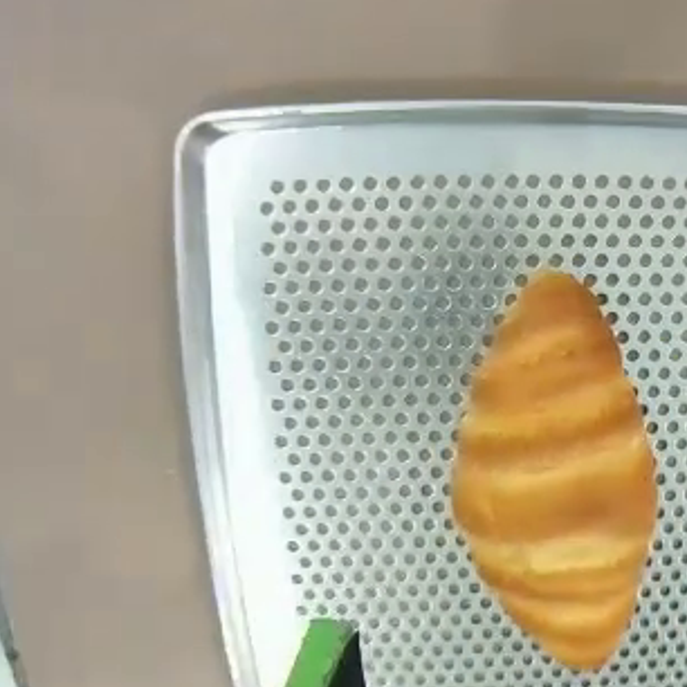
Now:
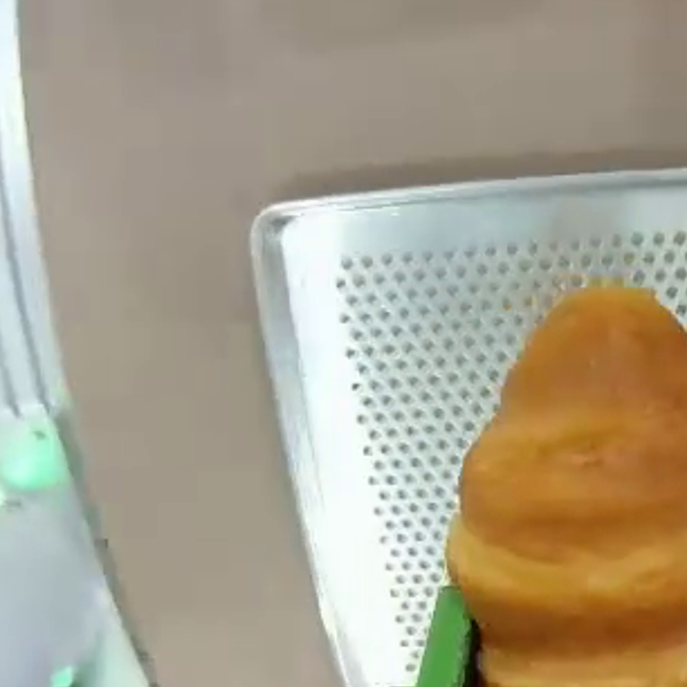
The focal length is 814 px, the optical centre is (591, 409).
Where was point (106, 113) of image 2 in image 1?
[35, 9]
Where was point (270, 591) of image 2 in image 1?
[157, 573]
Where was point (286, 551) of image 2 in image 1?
[178, 524]
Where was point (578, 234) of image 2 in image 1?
[536, 170]
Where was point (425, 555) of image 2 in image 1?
[335, 533]
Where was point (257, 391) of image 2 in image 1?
[159, 331]
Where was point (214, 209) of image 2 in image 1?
[135, 119]
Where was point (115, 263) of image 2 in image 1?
[19, 176]
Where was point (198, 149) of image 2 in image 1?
[128, 52]
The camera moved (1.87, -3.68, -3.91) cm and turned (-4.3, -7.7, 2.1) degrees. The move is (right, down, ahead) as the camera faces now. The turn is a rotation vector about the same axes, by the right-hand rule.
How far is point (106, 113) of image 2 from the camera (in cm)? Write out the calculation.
Match in image 1: (35, 9)
Lens distortion: too large to triangulate
Depth by eye ≈ 27.8 cm
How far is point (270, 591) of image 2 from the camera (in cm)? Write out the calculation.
Match in image 1: (157, 573)
Lens distortion: too large to triangulate
Depth by eye ≈ 35.4 cm
